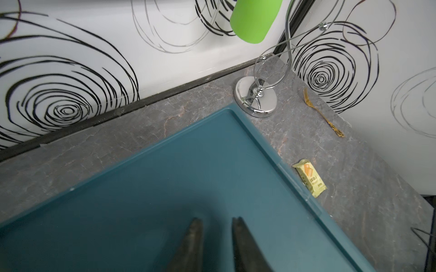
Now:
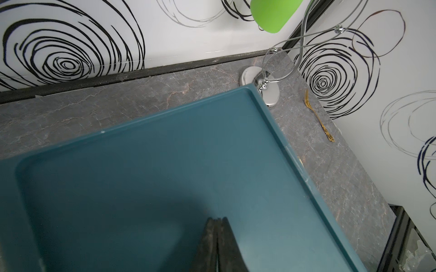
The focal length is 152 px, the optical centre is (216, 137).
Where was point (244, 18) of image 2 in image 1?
[229, 34]
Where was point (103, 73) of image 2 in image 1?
[101, 112]
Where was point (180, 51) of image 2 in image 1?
[172, 76]
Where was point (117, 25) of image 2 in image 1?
[108, 66]
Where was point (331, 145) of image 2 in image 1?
[342, 141]
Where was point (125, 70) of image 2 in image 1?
[121, 104]
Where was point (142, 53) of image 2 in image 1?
[135, 86]
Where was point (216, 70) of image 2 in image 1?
[209, 87]
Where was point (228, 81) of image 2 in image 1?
[222, 96]
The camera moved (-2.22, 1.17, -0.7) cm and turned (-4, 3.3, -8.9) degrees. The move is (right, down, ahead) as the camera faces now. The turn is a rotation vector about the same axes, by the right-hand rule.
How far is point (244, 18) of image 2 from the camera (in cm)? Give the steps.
Match in image 1: (229, 34)
Lens distortion: small, but non-square pixels can throw off triangulation
Depth by eye ≈ 44.0 cm
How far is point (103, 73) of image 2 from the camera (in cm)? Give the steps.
Match in image 1: (101, 112)
Lens distortion: small
Without the rotation = (101, 112) rotated by (4, -3.3, 8.9) degrees = (91, 80)
Shift in x = 91 - 103 = -12 px
Pixels from centre = 91 - 216 = -125 px
Depth = (focal length · move right - pixels from centre · move ahead) / shift = (152 · (-2.22) - (-125) · (-0.7)) / (-12) = (-337.44 - 87.5) / (-12) = -424.94 / (-12) = 35.4 cm
